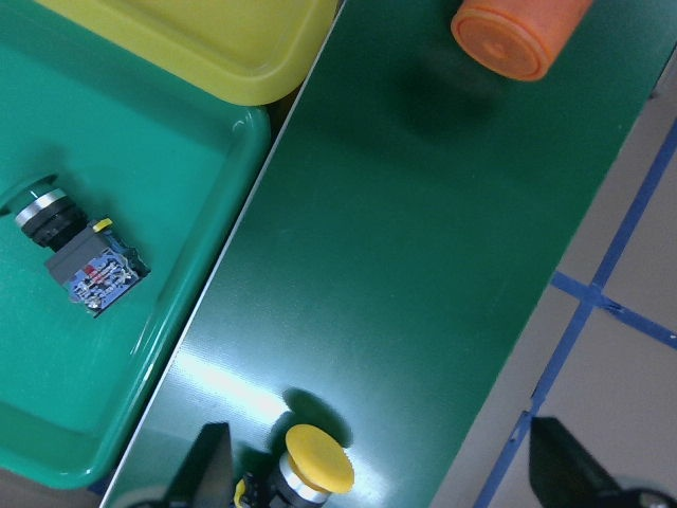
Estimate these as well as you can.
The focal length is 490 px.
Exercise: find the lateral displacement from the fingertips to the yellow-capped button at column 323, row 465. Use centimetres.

2.0 cm left.

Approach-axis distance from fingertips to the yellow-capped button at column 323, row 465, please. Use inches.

2.4 in.

